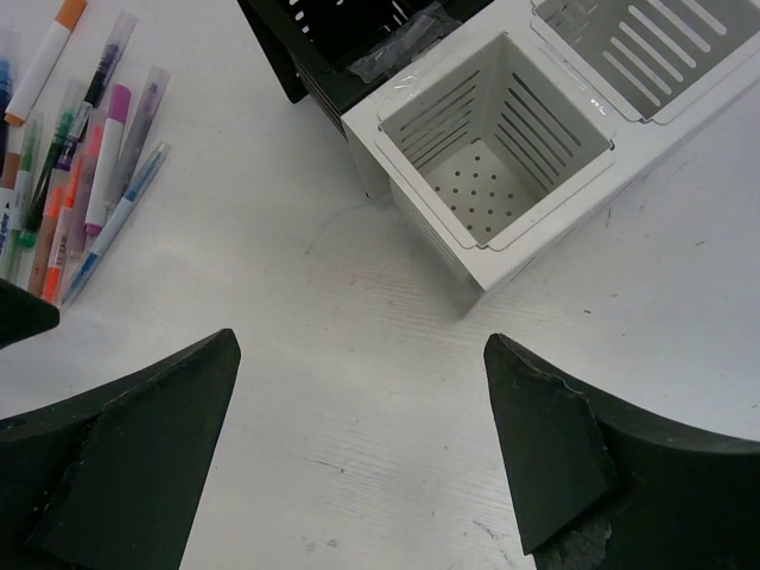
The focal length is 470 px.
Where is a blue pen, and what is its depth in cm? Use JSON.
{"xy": [151, 165], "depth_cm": 36.5}
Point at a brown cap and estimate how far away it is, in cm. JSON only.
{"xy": [12, 159], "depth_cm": 37.2}
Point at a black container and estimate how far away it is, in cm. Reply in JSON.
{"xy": [312, 54], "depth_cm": 22.2}
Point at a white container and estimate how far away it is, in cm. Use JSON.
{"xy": [496, 143], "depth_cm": 30.1}
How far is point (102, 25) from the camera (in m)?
0.388
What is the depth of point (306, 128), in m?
0.358
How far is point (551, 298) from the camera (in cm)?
32.4
